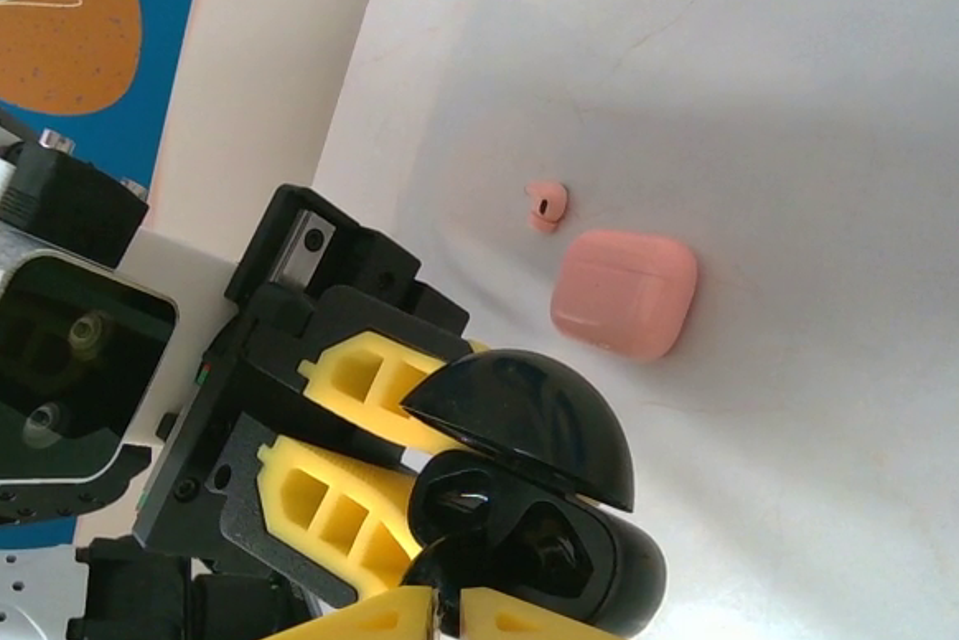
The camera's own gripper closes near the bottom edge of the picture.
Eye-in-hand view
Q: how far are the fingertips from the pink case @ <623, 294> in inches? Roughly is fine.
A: 6 inches
